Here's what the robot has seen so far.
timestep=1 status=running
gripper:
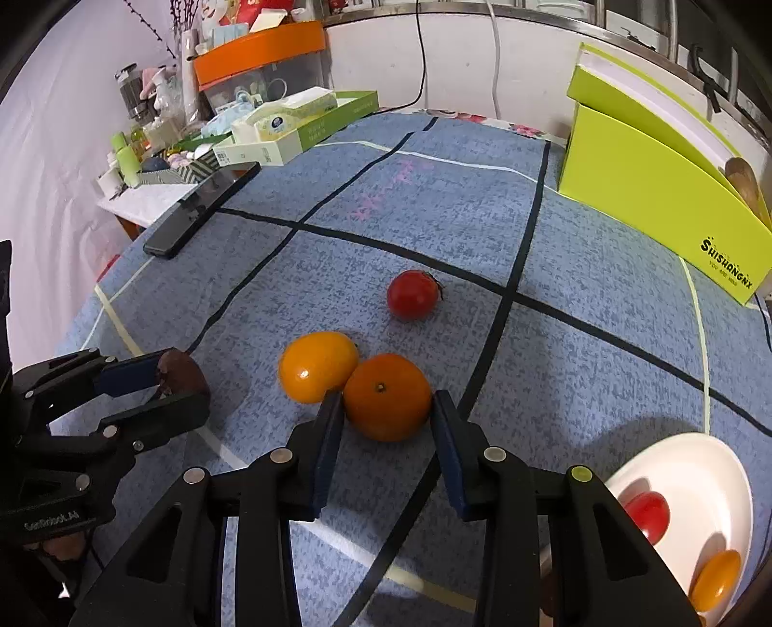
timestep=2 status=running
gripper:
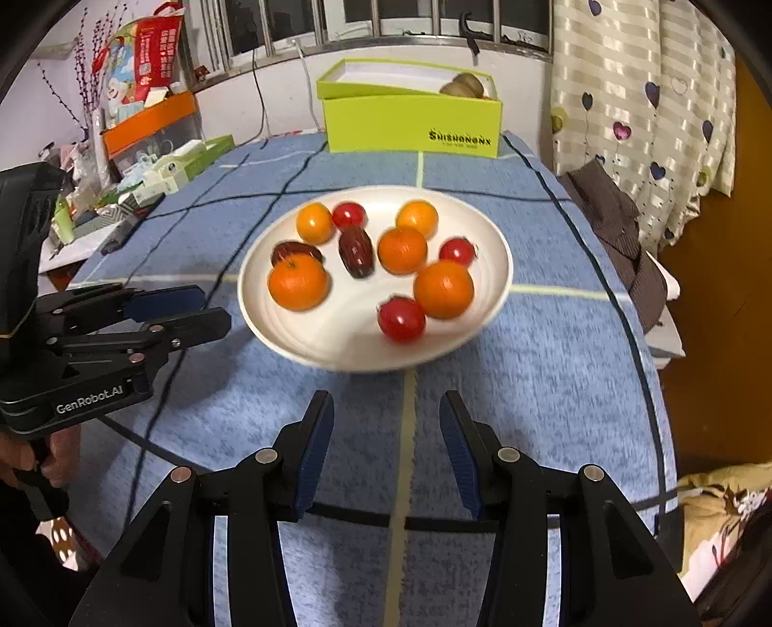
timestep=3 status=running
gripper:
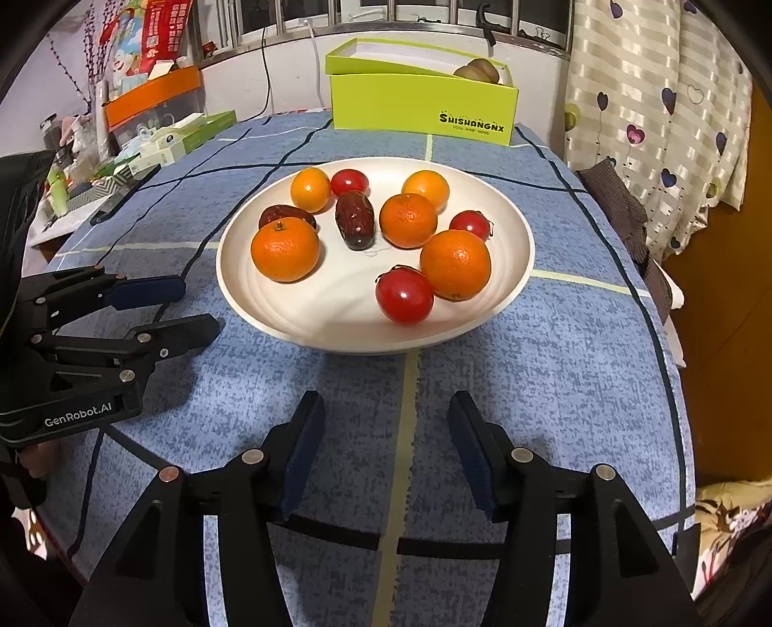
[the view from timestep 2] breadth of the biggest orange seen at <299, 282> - 3.9 centimetres.
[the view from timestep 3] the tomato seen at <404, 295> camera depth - 13.4 centimetres.
